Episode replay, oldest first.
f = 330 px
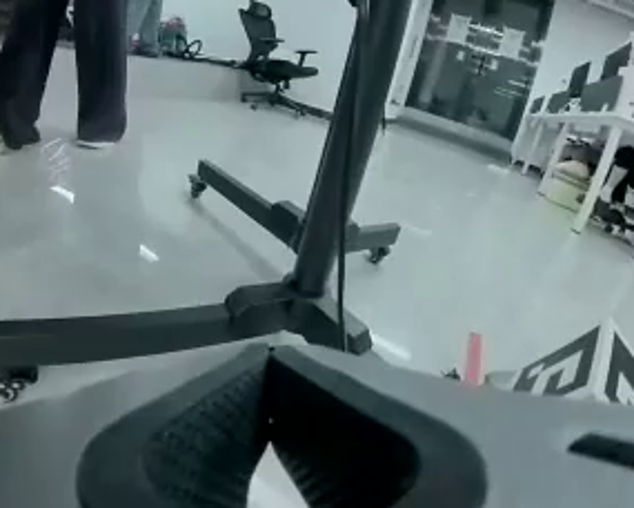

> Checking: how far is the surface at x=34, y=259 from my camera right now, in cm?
About 50.9 cm from the camera.
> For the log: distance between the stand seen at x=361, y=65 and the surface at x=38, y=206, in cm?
Approximately 79.3 cm.
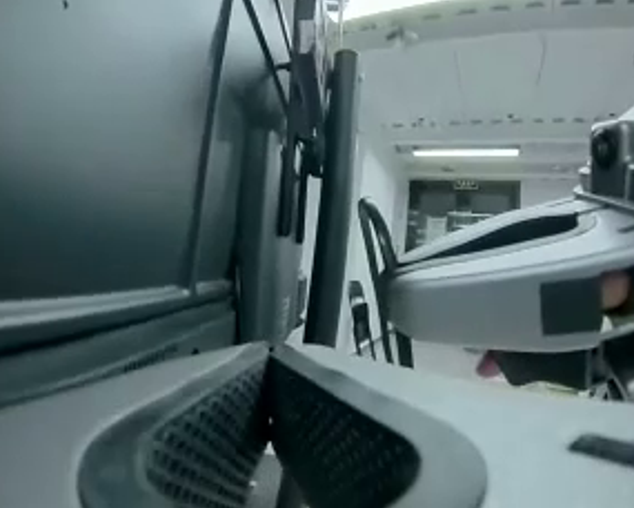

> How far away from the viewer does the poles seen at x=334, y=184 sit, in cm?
About 49.2 cm.
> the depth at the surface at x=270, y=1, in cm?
It's 42.2 cm away.
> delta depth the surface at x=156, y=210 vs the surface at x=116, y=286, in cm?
3.2 cm, approximately.
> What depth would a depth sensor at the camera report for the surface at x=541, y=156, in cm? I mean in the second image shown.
Looks like 416.0 cm.
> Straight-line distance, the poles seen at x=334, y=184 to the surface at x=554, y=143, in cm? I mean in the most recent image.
About 492.8 cm.
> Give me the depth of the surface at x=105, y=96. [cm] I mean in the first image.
Estimated at 94.5 cm.
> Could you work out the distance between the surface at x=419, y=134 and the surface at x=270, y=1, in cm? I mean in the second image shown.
Looks like 421.1 cm.
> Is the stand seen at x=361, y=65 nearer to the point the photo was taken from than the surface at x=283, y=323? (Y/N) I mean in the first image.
Y
